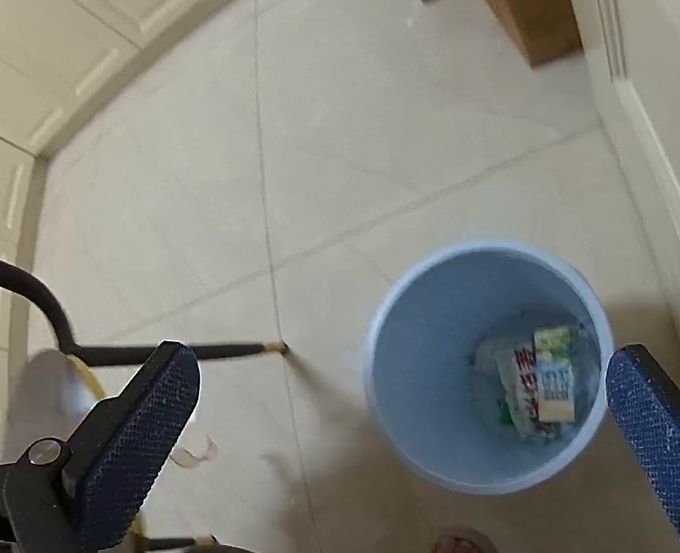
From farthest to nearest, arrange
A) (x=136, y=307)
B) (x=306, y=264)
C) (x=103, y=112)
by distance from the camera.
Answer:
(x=103, y=112), (x=136, y=307), (x=306, y=264)

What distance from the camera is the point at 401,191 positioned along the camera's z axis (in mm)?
813

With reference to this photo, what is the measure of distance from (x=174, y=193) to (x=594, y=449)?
1.058m

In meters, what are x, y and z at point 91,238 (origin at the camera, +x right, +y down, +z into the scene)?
(-0.768, -0.095, 1.362)

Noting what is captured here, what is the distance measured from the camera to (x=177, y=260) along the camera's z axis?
3.579ft

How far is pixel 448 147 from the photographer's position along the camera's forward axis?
2.567 feet

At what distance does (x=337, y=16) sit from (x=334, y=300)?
66.8 cm

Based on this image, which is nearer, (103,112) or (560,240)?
(560,240)

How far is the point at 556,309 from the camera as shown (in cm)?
54.9

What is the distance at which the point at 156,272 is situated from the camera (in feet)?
3.688

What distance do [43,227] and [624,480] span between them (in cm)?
191.5

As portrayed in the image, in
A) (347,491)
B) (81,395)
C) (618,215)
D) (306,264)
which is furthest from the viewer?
(306,264)

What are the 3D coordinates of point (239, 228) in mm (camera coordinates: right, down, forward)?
(-211, -96, 1004)

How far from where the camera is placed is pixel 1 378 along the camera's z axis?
1374 millimetres

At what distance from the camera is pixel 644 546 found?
0.477 meters

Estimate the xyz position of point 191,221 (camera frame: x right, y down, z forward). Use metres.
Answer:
(-0.348, -0.120, 1.100)

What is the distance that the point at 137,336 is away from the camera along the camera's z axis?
3.651 ft

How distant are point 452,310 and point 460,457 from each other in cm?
16.6

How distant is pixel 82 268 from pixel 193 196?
528 mm

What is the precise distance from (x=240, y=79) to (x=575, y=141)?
0.838 metres

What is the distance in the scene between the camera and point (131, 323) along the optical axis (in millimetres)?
1137

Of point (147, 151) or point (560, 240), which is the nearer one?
point (560, 240)

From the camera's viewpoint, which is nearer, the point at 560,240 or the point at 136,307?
the point at 560,240
